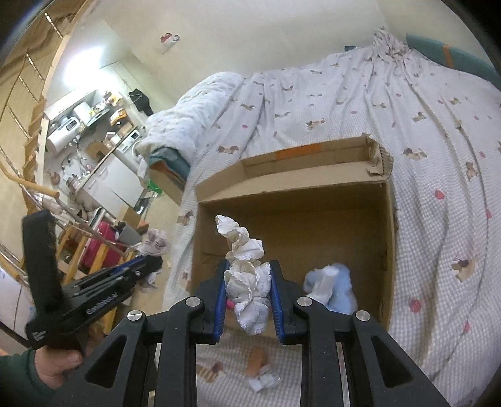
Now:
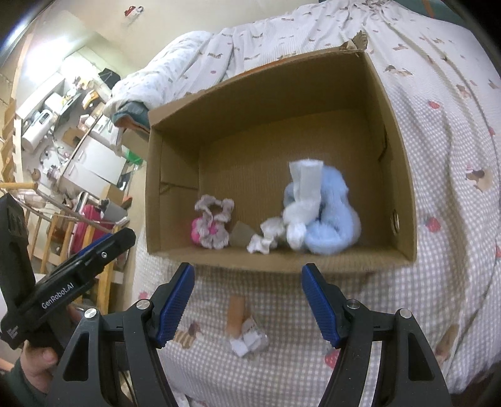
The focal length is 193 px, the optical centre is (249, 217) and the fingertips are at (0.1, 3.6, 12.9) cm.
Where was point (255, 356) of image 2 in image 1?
[267, 391]
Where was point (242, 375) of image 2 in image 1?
[255, 405]
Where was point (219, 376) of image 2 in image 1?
[235, 405]
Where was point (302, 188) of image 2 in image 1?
[321, 287]
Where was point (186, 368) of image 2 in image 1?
[207, 396]
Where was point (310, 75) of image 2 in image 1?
[340, 192]
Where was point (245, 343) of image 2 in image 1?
[260, 382]
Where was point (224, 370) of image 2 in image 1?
[240, 400]
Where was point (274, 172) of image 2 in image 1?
[298, 256]
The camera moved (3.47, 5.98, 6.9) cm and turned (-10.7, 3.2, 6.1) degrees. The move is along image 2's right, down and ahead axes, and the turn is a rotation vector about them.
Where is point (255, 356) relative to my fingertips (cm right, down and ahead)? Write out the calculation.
Same point in image 1: (267, 391)
Lens distortion: too large to triangulate
Depth by eye ≈ 18.6 cm
Right of the camera ≈ 0.8 cm
Down from the camera ≈ 16.5 cm
From the fingertips = (right, down, depth) - fingertips = (0.8, 16.5, 18.6) - (0.1, 3.6, 12.9) = (0.7, 12.9, 5.7) cm
Between the fingers? no
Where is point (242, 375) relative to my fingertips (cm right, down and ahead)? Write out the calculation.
Same point in image 1: (255, 405)
Lens distortion: too large to triangulate
Depth by eye ≈ 17.4 cm
Right of the camera ≈ -0.7 cm
Down from the camera ≈ 19.0 cm
From the fingertips = (right, down, depth) - fingertips = (-0.7, 19.0, 17.4) - (0.1, 3.6, 12.9) = (-0.8, 15.4, 4.5) cm
Between the fingers? no
